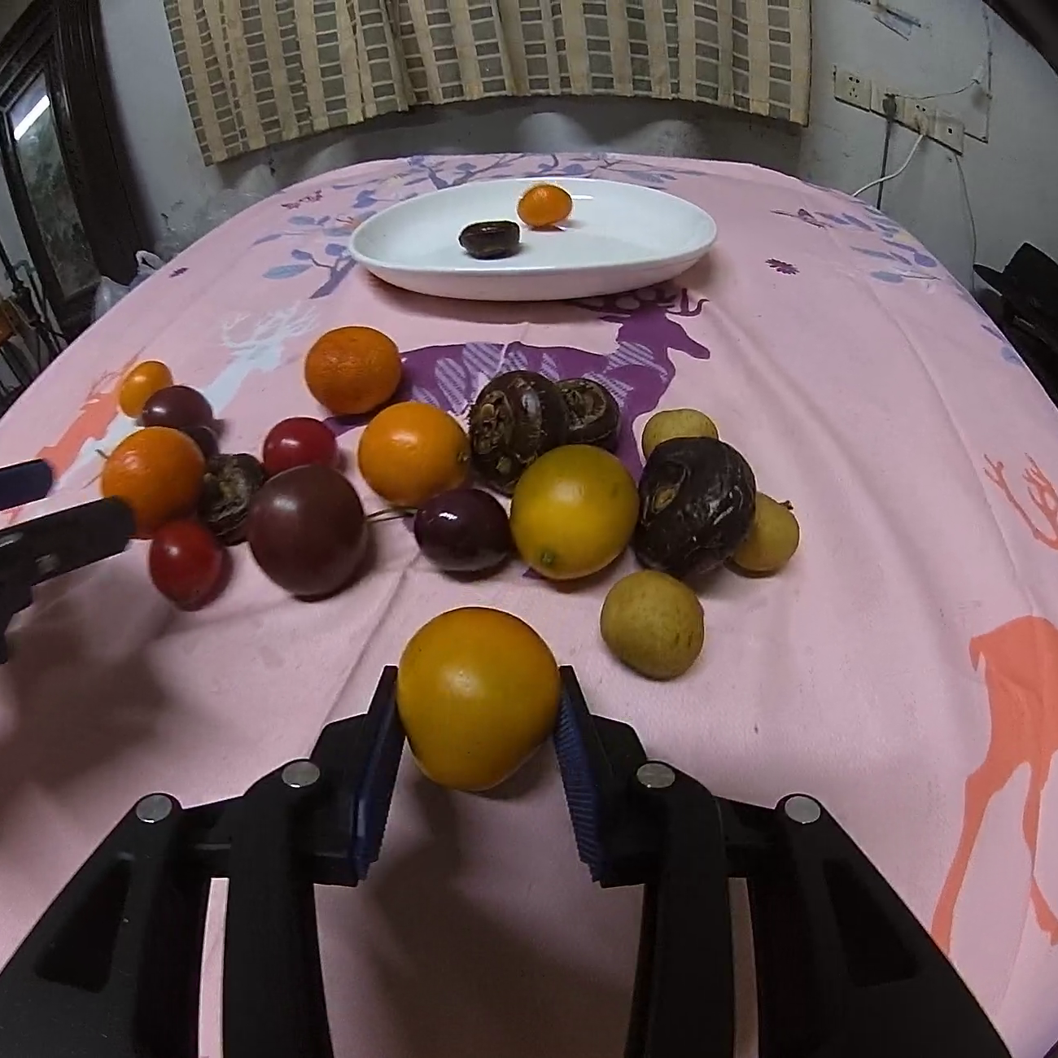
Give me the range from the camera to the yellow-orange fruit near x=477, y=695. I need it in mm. Estimated at 96 millimeters.
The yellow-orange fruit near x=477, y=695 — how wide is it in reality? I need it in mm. About 34 millimeters across.
